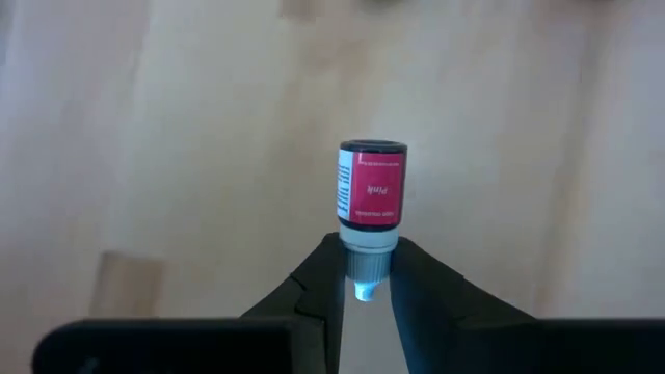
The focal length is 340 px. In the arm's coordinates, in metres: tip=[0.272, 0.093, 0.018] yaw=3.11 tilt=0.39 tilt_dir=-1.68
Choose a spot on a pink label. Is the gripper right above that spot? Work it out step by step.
Pink label: pixel (377, 169)
Where the gripper would land: (366, 248)
Offset right in the image: about 0.000 m
Offset up in the image: about 0.023 m
Image right, in the arm's axes = (cos(yaw), sin(yaw)) = (cos(3.11), sin(3.11)) = (-1.000, 0.032)
Image up, in the arm's axes = (-sin(yaw), cos(yaw)) = (-0.032, -1.000)
Move = offset right * image right + offset up * image up = 0.000 * (-1.000, 0.032) + 0.023 * (-0.032, -1.000) = (-0.001, -0.023) m
Goal = tip + move = (0.272, 0.093) + (-0.001, -0.023) = (0.271, 0.070) m
Length of the move = sqrt((-0.001)^2 + (-0.023)^2) = 0.023 m
Lined up (within 0.02 m)? 0.023 >= 0.02, so no
